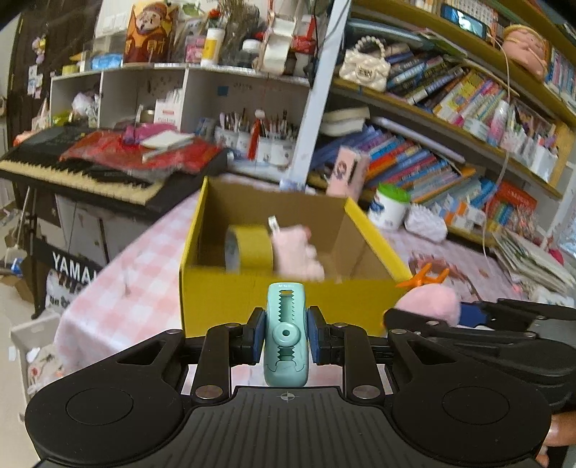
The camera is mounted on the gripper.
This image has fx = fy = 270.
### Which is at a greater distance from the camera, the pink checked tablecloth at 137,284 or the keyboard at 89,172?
the keyboard

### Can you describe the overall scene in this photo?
A cluttered desk area is covered with a light pink cloth, with an open yellow box in the middle and black gripper parts in the foreground. Shelves behind and to the right are packed with books, pens and small items. A piano-style keyboard stands on the left with things piled on top of it.

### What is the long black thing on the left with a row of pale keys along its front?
A piano-style keyboard

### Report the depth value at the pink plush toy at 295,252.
35.4cm

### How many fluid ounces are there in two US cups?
Two US cups is 16 US fluid ounces.

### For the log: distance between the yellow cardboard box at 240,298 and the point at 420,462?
20.9cm

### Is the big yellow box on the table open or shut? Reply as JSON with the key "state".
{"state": "open"}

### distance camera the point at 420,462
3.5cm

